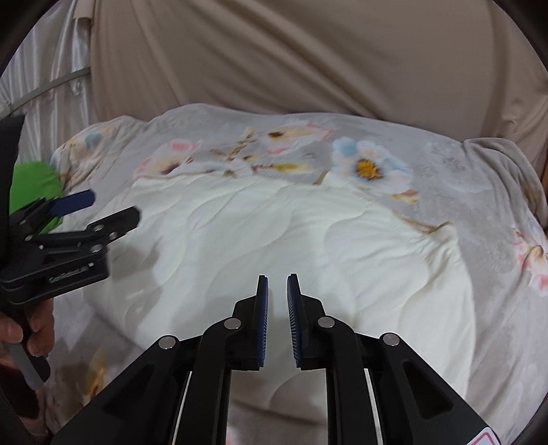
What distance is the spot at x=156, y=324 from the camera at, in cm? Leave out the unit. 13.9
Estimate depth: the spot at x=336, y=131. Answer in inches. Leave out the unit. 17.0
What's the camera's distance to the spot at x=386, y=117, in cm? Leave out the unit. 46.8
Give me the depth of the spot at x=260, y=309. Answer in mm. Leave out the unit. 89
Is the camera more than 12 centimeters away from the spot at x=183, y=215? yes
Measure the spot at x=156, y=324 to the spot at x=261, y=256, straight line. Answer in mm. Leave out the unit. 107
